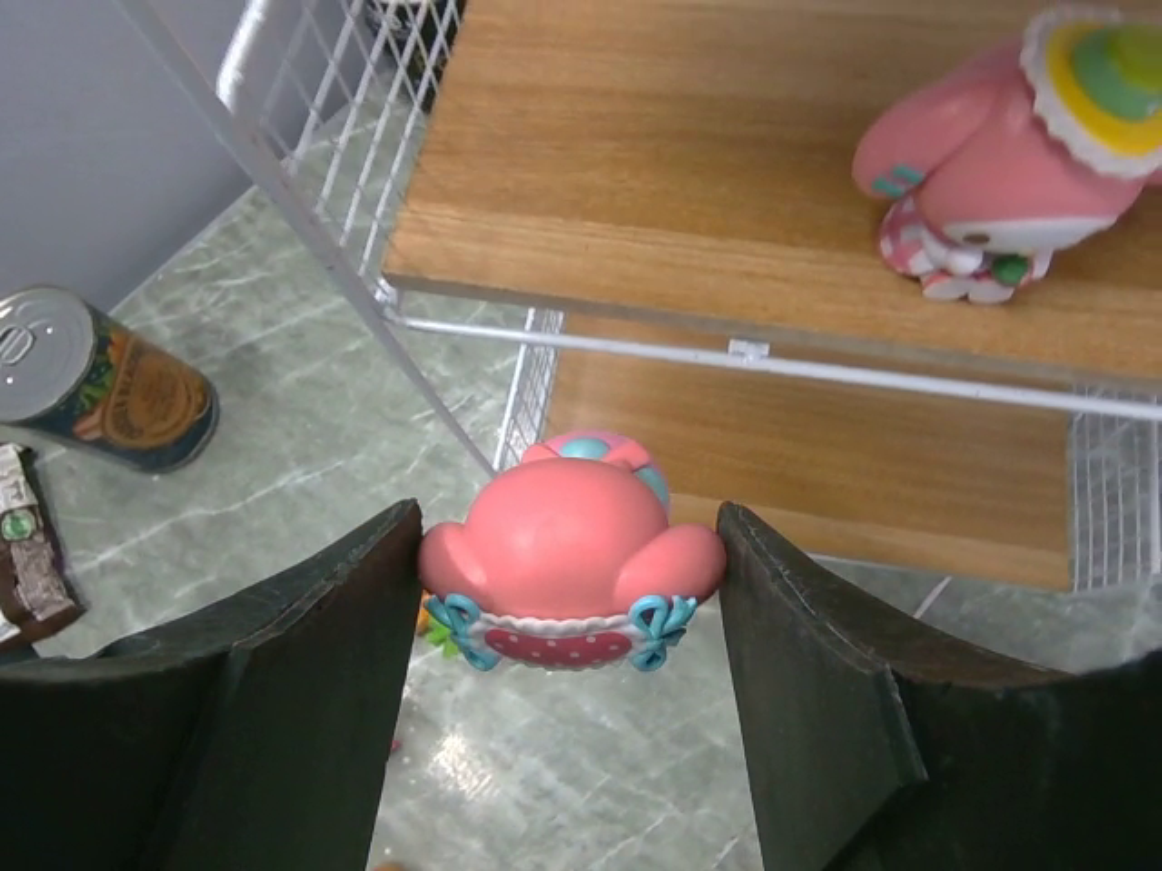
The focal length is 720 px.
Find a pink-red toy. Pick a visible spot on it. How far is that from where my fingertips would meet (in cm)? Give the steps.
Where the fingertips would meet: pixel (569, 520), depth ≈ 14.9 cm
Pink-red toy: pixel (567, 570), depth ≈ 12.0 cm
Ahead = object depth - fingertip depth = 12.0 - 14.9 = -2.9 cm
Right of the fingertips ≈ 0.1 cm
Down from the fingertips ≈ 0.5 cm
Straight-line distance = sqrt(ahead^2 + right^2 + down^2) = sqrt((-2.9)^2 + 0.1^2 + 0.5^2) = 2.9 cm
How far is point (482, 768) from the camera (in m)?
0.38
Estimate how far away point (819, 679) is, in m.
0.08
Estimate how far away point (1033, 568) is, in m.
0.37
